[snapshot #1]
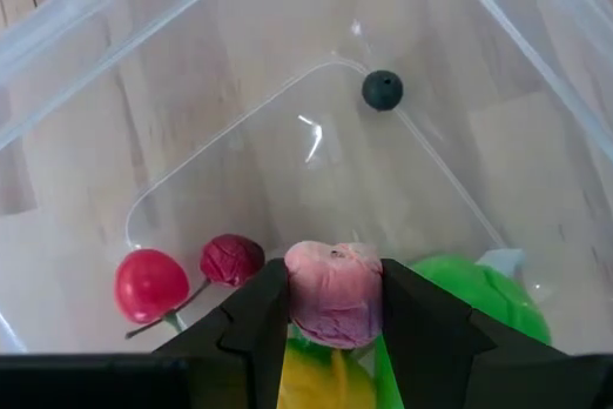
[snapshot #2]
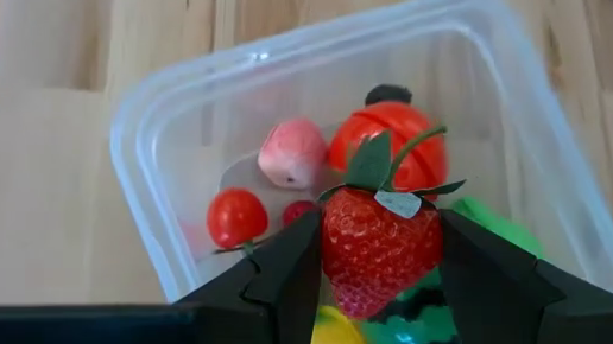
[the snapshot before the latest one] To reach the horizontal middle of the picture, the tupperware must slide right.
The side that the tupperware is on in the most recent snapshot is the right.
